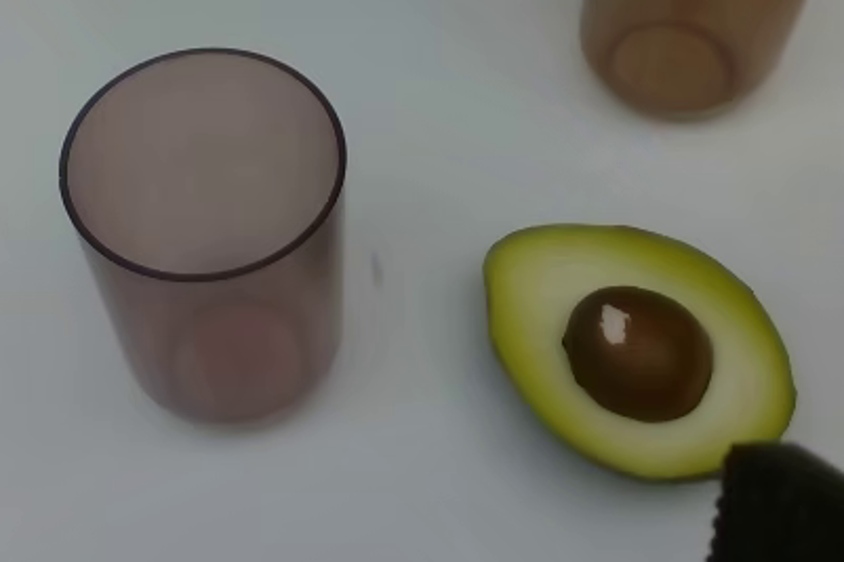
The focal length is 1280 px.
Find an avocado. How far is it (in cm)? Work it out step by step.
Position in the image: (642, 350)
Opposite edges: (497, 352), (786, 352)
Size in pixels = 786 - 497 = 289 px
True size ~ 7.6 cm
Distance = focal length * true size / size in pixels = 1280 * 7.6 / 289 = 33.7 cm
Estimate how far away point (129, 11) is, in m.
0.483
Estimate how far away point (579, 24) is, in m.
0.453
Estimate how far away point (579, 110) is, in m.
0.444
